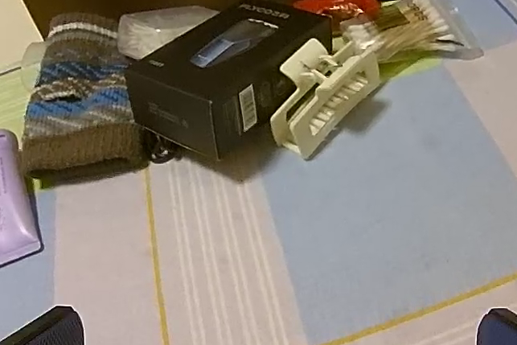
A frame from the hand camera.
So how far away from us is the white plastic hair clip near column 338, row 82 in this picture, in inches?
14.6 inches
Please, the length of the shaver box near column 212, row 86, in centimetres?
14.4 centimetres
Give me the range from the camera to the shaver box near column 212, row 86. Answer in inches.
13.8 inches
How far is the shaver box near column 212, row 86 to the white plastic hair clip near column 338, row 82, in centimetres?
7.8 centimetres
